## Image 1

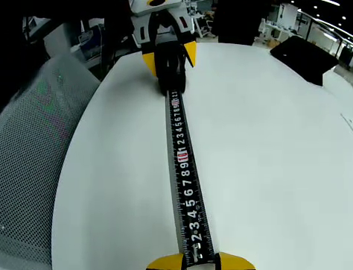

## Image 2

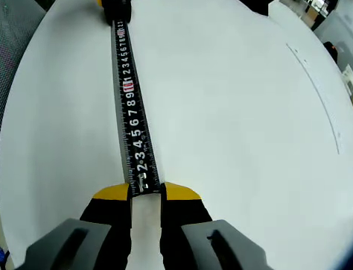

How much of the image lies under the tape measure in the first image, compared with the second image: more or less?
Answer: less
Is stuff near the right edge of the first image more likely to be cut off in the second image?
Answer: no
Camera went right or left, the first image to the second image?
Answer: right
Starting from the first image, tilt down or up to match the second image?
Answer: down
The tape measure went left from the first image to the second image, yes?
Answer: yes
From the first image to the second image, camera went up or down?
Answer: down
